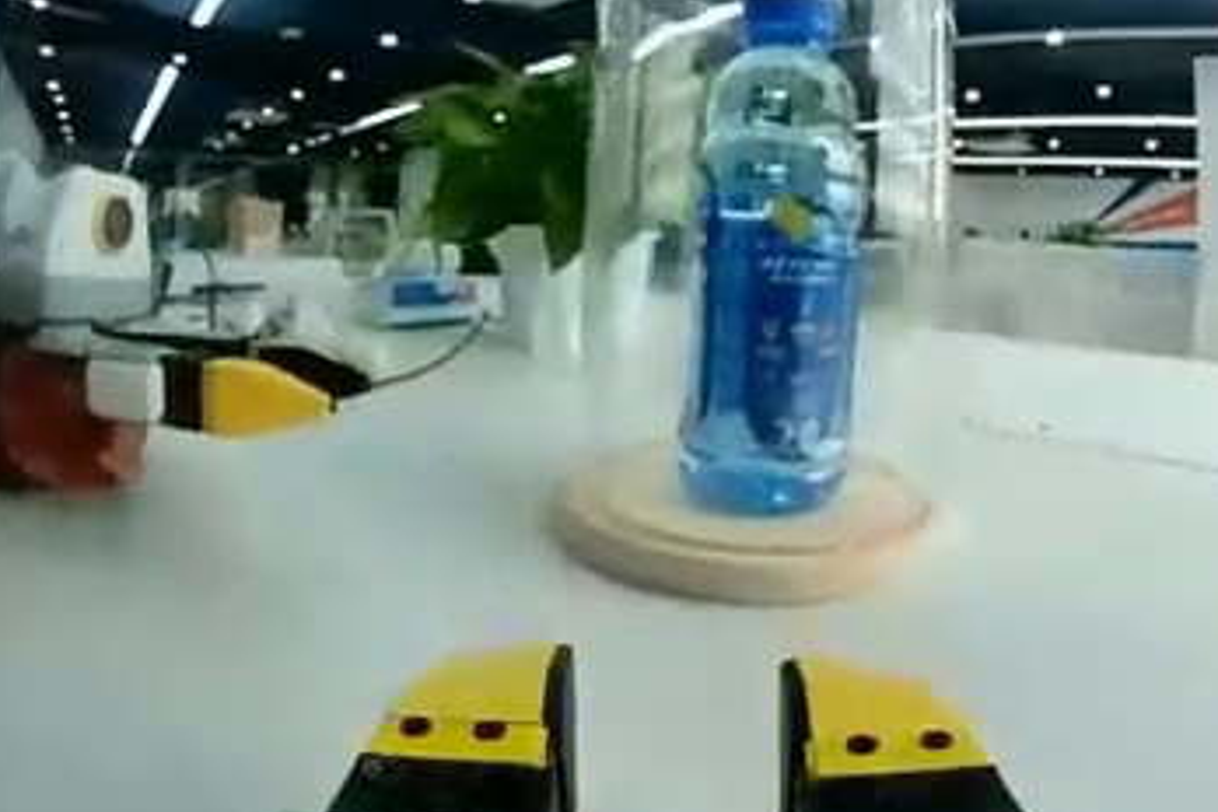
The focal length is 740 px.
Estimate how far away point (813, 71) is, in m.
0.275
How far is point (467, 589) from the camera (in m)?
0.233
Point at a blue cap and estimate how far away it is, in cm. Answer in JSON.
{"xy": [778, 15], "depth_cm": 27.8}
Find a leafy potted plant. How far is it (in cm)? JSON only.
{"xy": [505, 134], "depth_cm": 66.5}
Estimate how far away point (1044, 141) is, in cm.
476.1
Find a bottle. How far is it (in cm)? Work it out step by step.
Position in the image: (778, 162)
Endpoints: (705, 249), (859, 259)
Size in pixels = √((859 − 705)² + (259 − 249)²) = 154 px
Real size ≈ 5.9 cm
Distance from the camera = focal length × real size / size in pixels = 740 × 5.9 / 154 = 28.4 cm
